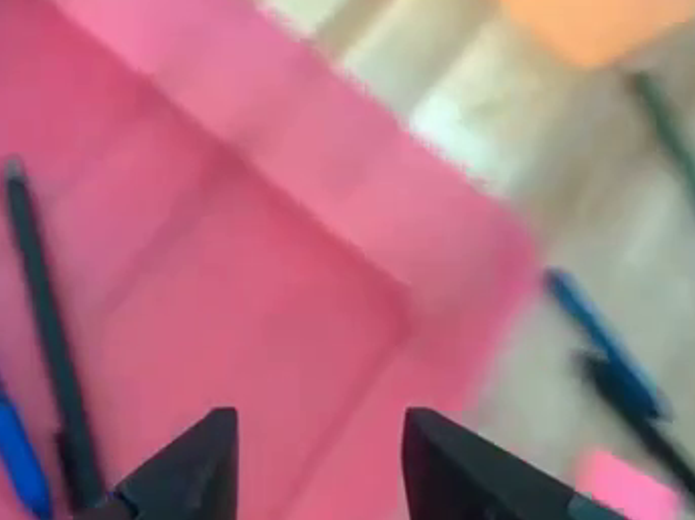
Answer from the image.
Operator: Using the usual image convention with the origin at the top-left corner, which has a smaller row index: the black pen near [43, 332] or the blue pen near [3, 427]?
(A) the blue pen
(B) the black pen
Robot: B
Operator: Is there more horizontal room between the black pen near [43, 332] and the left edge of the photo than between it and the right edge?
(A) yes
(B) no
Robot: B
